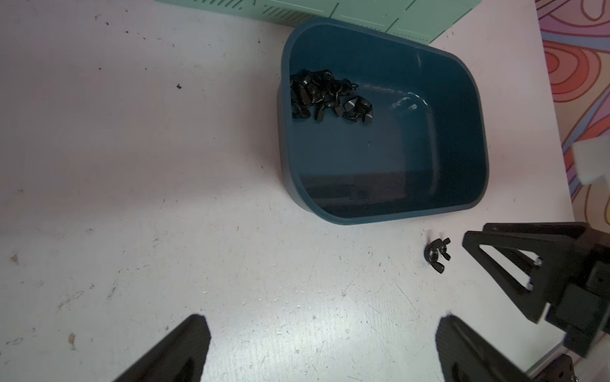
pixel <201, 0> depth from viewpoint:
8.7 inches
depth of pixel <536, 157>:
16.8 inches
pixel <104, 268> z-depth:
7.5 inches
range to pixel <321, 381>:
9.4 inches
